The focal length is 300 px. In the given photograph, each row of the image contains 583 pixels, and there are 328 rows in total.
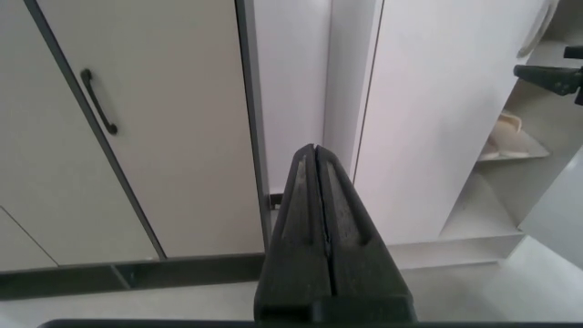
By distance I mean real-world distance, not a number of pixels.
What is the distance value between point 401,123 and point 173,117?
0.990 ft

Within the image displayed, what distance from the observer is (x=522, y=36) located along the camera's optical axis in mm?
355

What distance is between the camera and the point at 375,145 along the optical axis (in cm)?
42.1

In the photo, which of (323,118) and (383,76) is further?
(323,118)

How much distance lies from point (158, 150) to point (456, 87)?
0.409 meters

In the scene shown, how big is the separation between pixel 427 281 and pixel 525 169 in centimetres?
30.1

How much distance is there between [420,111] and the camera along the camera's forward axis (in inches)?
15.65

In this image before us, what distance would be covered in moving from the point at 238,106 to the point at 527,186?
1.894 feet

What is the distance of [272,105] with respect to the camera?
0.609 metres

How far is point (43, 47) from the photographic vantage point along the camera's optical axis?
0.323 metres

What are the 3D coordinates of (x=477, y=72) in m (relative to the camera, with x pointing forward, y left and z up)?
(0.377, -0.238, 0.121)

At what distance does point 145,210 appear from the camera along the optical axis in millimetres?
479

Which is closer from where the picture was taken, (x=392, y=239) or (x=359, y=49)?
(x=359, y=49)

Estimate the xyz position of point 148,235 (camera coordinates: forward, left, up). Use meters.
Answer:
(0.512, 0.246, -0.117)

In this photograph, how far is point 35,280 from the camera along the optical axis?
60.1 centimetres

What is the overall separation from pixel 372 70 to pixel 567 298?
26.44 inches

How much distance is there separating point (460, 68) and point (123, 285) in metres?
0.705

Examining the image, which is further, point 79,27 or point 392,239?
point 392,239

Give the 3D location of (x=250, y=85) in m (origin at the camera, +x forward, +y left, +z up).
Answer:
(0.370, 0.049, 0.102)

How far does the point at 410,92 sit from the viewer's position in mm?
382

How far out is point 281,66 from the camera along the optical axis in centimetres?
56.5
